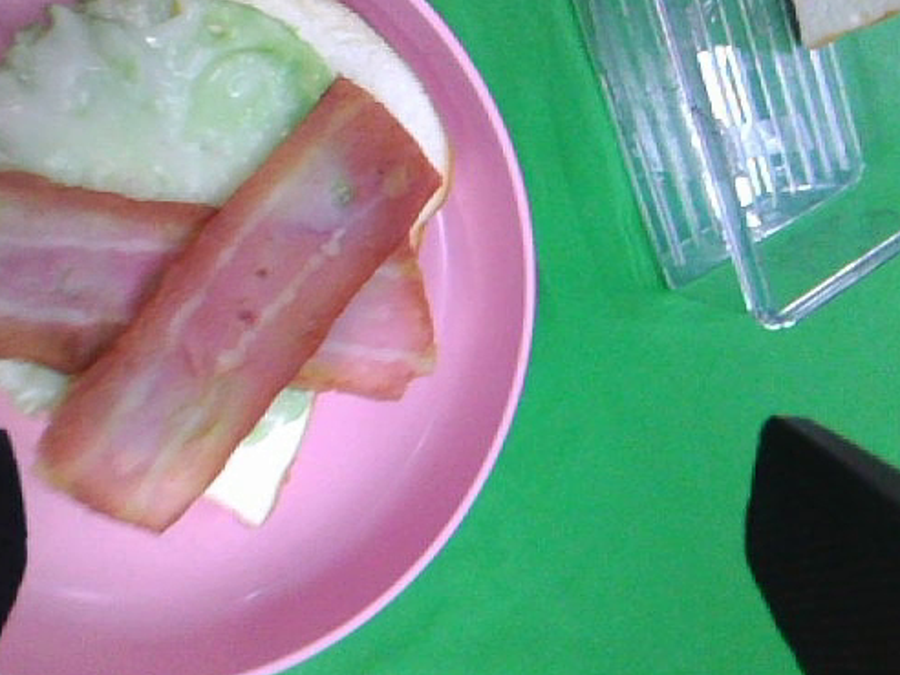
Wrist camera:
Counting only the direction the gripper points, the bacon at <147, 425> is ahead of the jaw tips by 90 millimeters.
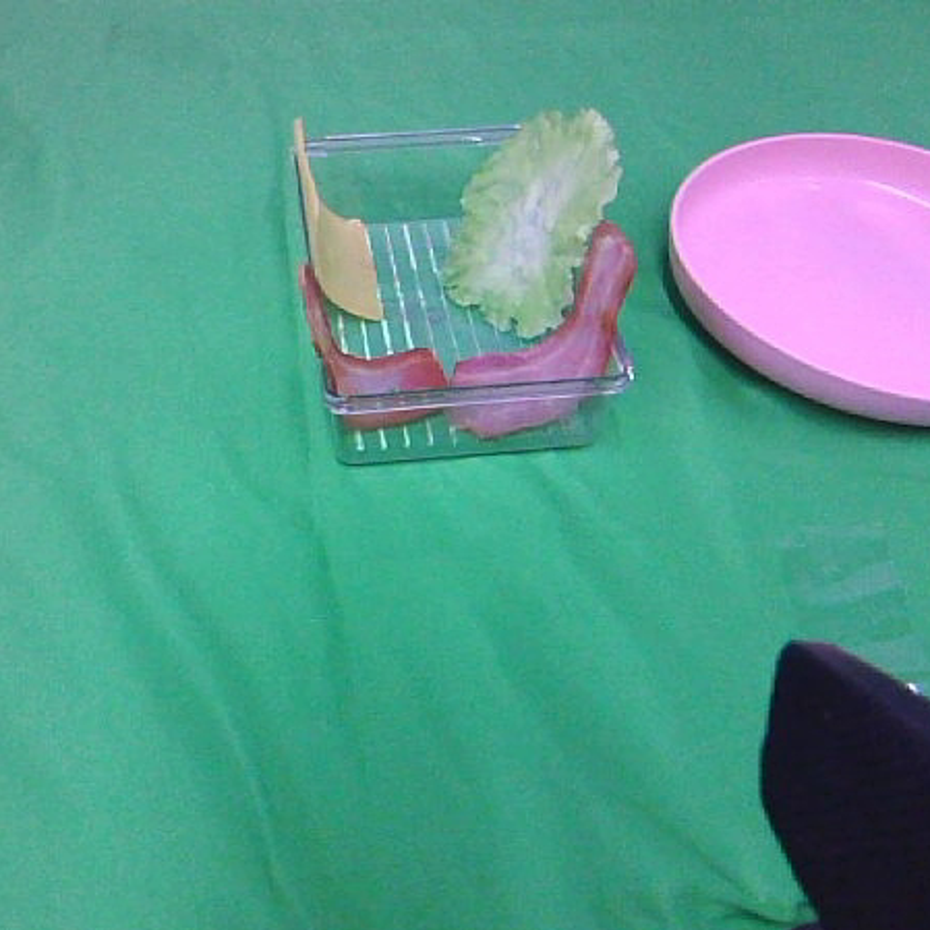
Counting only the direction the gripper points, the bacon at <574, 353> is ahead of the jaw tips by 353 millimeters.
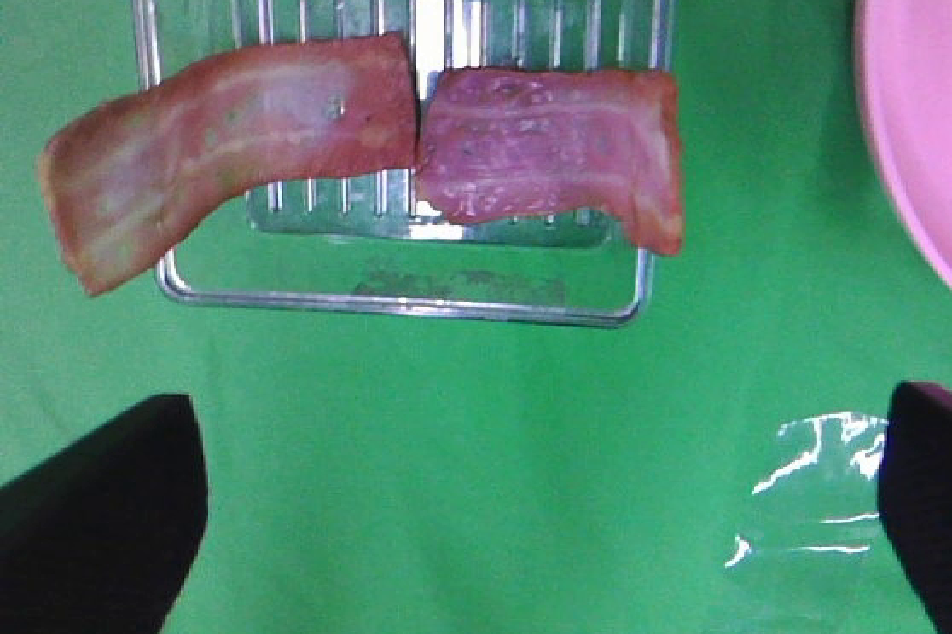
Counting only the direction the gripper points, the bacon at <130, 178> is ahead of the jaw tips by 97 millimeters.
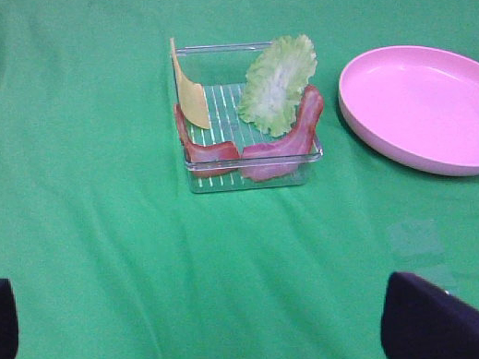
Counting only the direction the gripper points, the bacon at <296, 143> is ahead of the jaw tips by 353 millimeters.
